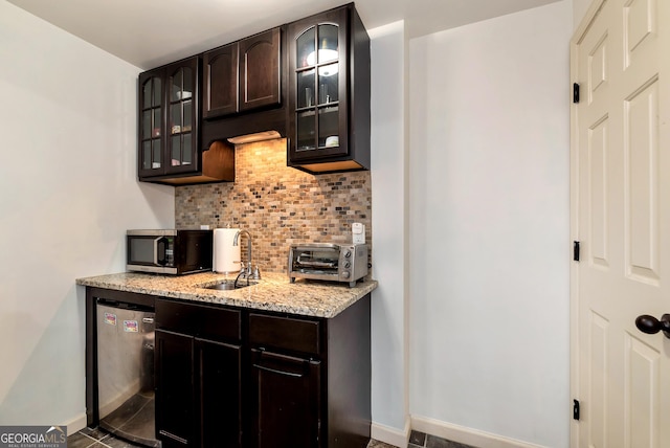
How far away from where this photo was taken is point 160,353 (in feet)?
5.50

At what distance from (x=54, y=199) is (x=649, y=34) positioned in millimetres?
2984

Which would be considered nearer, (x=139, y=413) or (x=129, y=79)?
(x=139, y=413)

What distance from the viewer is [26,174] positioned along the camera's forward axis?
1736 millimetres

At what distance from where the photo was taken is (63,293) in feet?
6.22

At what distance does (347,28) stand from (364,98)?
37cm

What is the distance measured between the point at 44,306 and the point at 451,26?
303 centimetres

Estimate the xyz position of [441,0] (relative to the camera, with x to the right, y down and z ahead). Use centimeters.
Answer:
(58, -123, 163)

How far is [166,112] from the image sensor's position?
2.20 meters

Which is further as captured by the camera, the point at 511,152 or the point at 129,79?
the point at 129,79

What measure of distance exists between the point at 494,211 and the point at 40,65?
288 centimetres

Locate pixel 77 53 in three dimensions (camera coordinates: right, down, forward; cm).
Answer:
(-172, -114, 198)

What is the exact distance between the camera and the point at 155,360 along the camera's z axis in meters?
1.69

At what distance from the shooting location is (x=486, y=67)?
1.78m

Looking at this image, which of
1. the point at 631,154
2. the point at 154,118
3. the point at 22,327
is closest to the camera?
the point at 631,154

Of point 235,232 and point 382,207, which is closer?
point 382,207

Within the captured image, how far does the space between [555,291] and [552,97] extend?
1069mm

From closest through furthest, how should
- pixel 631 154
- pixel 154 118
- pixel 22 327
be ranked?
pixel 631 154 < pixel 22 327 < pixel 154 118

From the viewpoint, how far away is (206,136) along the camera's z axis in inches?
82.8

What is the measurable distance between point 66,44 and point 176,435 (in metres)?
2.50

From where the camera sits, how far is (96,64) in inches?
82.2

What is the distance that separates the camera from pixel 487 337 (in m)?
1.76

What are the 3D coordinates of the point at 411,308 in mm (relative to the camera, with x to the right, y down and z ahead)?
(500, 548, 1925)
